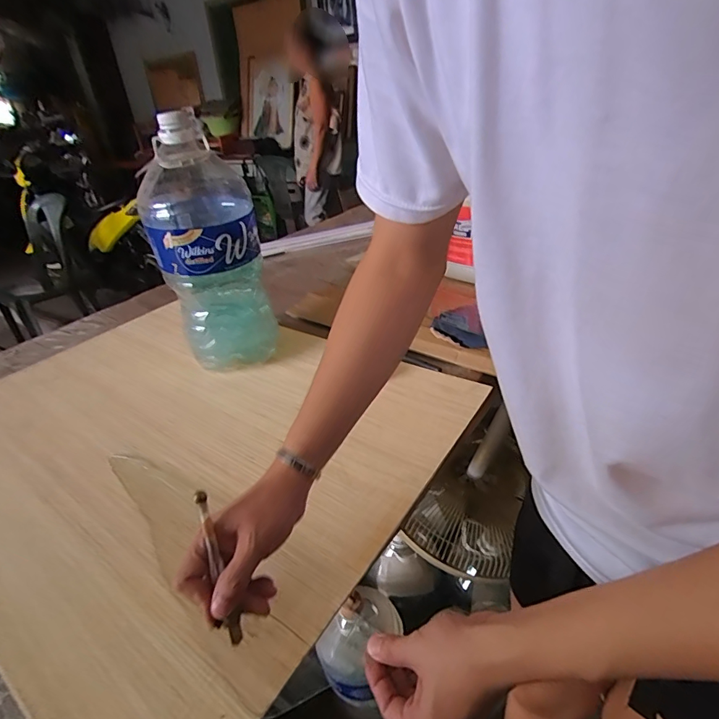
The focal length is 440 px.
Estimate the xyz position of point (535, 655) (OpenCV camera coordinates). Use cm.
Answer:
(11.3, 19.1, 28.2)

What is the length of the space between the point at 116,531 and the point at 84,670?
15.4 centimetres

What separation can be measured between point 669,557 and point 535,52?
336mm

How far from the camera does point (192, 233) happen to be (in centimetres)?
61.4

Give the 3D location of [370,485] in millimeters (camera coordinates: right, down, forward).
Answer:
(14, 158, 547)

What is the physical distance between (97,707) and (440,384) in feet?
1.767

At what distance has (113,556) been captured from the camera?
19.28 inches

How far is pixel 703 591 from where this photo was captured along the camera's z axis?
0.245 meters

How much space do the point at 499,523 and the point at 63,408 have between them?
33.21 inches

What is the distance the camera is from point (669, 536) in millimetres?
307

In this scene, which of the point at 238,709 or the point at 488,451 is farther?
the point at 488,451

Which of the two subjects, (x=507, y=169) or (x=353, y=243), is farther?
(x=353, y=243)

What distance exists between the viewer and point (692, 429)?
0.216m

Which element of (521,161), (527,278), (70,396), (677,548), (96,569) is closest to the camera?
(521,161)

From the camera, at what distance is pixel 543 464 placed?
35.1 cm

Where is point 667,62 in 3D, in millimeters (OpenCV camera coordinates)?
(105, -101, 149)

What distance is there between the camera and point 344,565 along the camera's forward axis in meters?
0.456

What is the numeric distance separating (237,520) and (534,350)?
0.906 ft

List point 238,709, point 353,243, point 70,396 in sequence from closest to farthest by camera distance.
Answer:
1. point 238,709
2. point 70,396
3. point 353,243

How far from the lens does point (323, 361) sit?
0.435m

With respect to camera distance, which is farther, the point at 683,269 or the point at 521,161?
the point at 521,161

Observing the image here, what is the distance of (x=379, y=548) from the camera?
46.8cm

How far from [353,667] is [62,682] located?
1.914 feet
